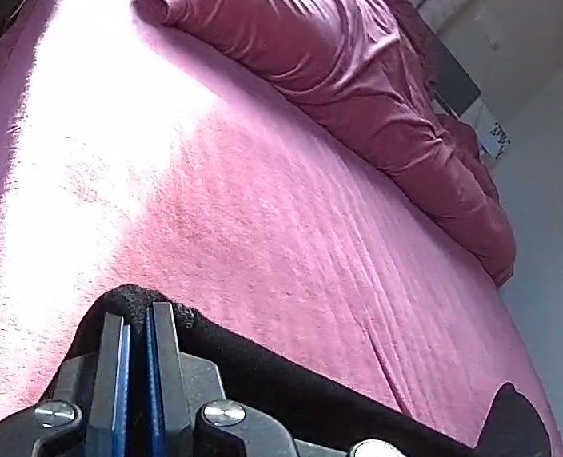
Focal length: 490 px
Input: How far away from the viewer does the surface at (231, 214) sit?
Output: Roughly 58.1 cm.
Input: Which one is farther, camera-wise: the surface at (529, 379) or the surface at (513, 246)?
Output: The surface at (513, 246).
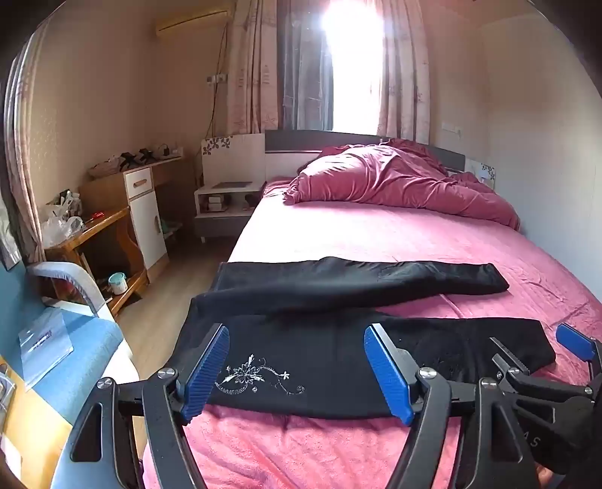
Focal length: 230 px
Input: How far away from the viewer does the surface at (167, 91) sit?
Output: Roughly 144.1 cm.
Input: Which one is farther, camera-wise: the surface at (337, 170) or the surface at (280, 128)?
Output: The surface at (280, 128).
